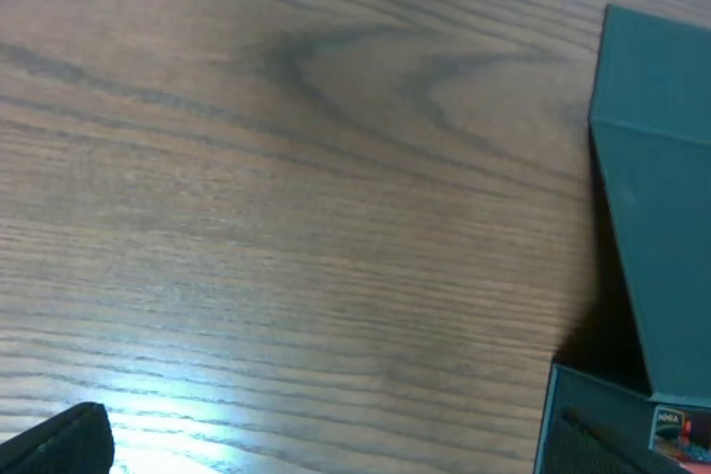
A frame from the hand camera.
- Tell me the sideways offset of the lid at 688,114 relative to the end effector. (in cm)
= 25.2 right
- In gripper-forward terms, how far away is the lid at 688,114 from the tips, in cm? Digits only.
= 26.6
